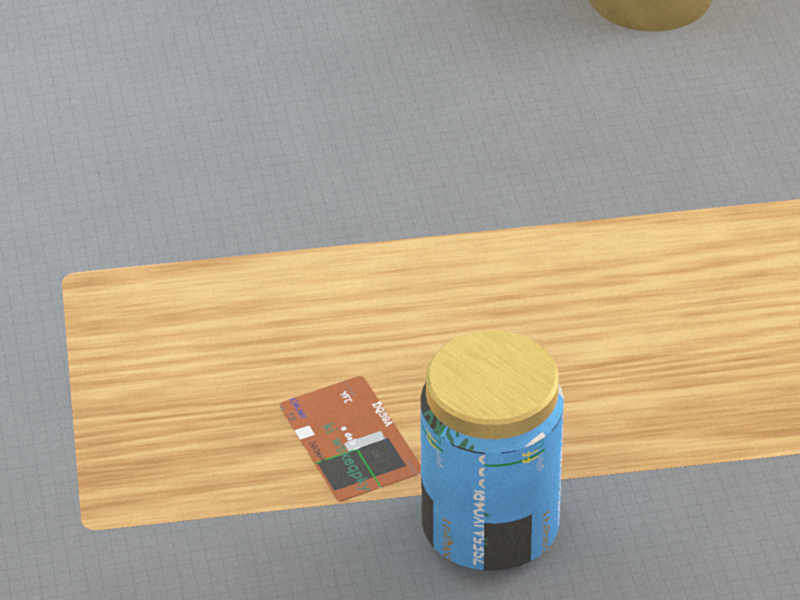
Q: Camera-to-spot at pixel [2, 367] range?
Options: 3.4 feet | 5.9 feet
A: 5.9 feet
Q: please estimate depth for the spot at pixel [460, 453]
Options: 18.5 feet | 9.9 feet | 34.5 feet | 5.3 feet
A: 5.3 feet
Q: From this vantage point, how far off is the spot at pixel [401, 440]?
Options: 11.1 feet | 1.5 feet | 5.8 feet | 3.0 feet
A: 5.8 feet
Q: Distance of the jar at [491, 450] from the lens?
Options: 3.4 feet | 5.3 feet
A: 5.3 feet
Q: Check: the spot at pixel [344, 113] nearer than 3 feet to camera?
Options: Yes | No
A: No
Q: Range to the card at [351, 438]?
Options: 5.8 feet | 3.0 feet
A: 5.8 feet
